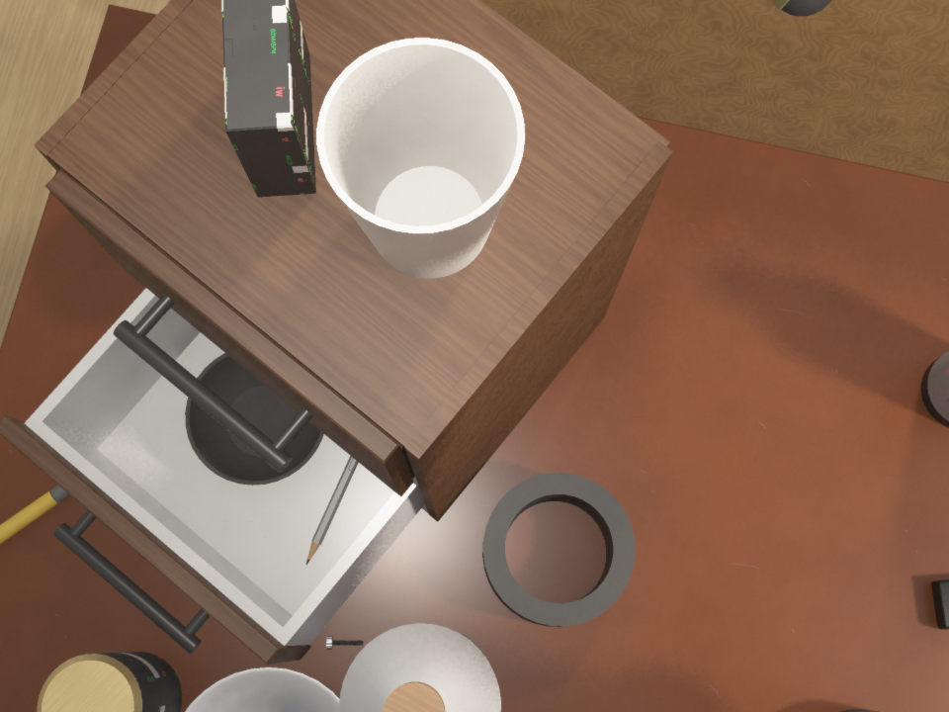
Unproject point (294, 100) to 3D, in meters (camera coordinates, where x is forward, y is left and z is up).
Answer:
(0.564, 0.080, 0.113)

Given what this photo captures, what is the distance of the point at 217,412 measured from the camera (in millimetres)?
696

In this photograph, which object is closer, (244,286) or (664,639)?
(244,286)

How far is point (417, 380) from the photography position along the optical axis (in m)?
0.62

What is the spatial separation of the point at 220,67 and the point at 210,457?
349 millimetres

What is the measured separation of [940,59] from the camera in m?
1.26

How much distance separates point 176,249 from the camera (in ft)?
2.07

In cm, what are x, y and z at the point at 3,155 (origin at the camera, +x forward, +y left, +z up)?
(190.3, 70.6, 30.0)

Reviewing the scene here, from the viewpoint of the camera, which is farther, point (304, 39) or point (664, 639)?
point (664, 639)

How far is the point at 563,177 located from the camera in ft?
2.09

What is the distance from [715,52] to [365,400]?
87.0cm

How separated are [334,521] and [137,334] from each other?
0.27 metres

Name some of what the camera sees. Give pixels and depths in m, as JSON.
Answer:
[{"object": "bolt", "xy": [343, 643], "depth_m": 0.917}]

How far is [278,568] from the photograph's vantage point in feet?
3.03

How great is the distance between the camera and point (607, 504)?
89.7cm

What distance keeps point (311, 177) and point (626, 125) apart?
0.529 feet

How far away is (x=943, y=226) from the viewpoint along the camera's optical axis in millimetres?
992
